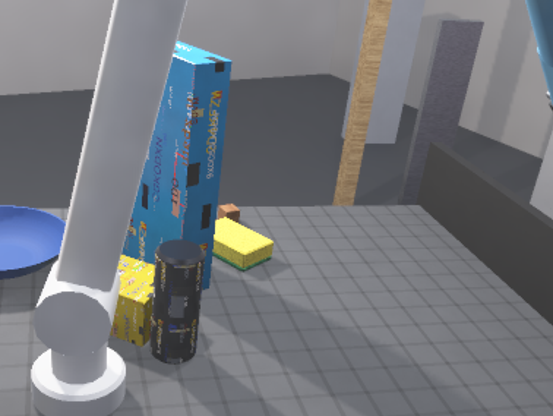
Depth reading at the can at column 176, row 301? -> 0.721 m
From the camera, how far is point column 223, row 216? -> 1.094 m
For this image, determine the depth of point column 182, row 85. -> 0.783 m
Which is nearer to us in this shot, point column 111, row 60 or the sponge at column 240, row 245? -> Point column 111, row 60
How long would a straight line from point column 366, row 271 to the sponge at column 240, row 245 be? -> 0.189 m
